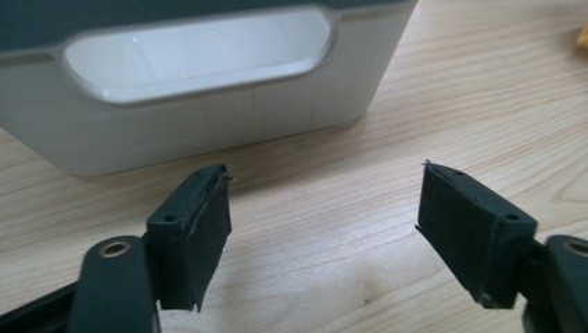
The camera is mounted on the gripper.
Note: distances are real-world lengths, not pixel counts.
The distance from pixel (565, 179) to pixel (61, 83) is 9.1 in.
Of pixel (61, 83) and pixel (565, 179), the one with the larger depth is pixel (565, 179).
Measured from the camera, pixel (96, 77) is 7.5 in away.
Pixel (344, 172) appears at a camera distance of 6.2 in.
